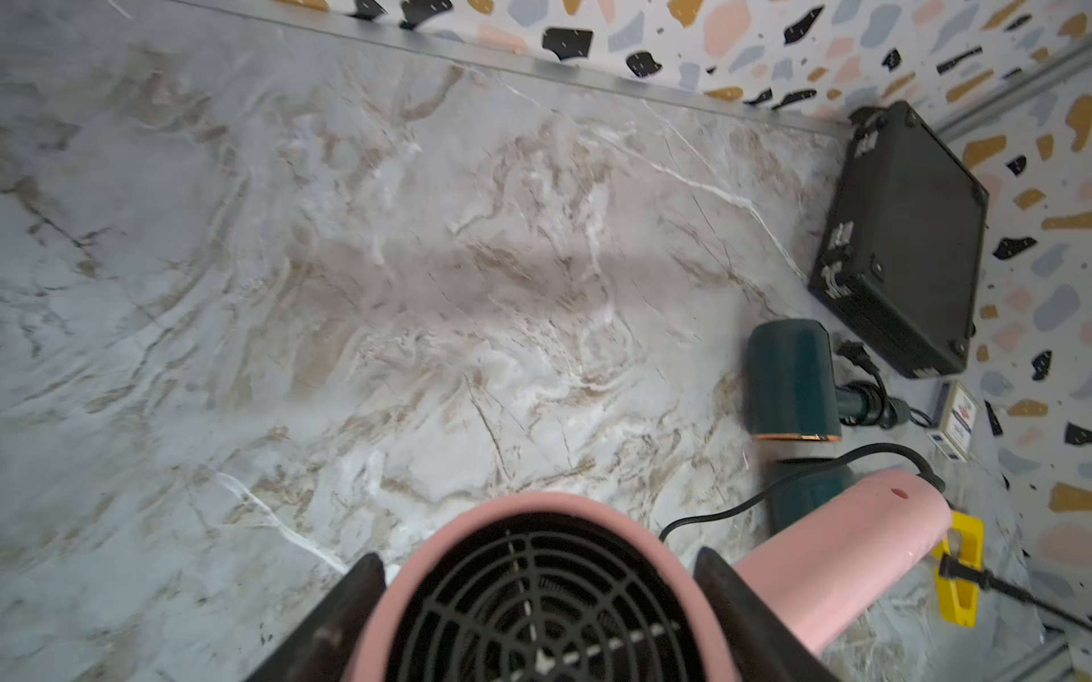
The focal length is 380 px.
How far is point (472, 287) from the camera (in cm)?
33.9
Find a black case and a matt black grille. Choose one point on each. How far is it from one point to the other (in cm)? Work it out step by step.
Black case: pixel (900, 247), depth ~ 46.3 cm
Matt black grille: pixel (544, 602), depth ~ 7.4 cm
Offset across the image ~ 46.7 cm
Depth offset = 46.3 - 7.4 = 38.9 cm
Total distance = sqrt(offset across the image**2 + depth offset**2) = sqrt(46.7**2 + 38.9**2) = 60.8 cm
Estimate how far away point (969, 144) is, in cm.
60.0
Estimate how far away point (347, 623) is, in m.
0.070
